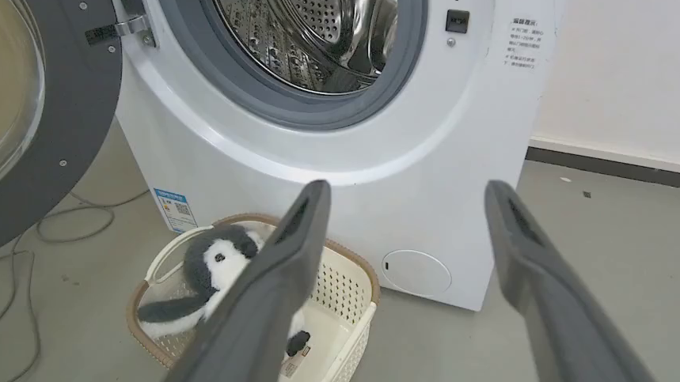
> Estimate how far from the lens the machine located at 370,166 is.
21.2 in.
> What's the depth to point 21,300?
30.4 in.
> Let me know the depth of point 1,69.
17.3 in.
> Not the pixel distance, the real one: how far is the machine located at 370,166 from point 99,304?
22.0 in.
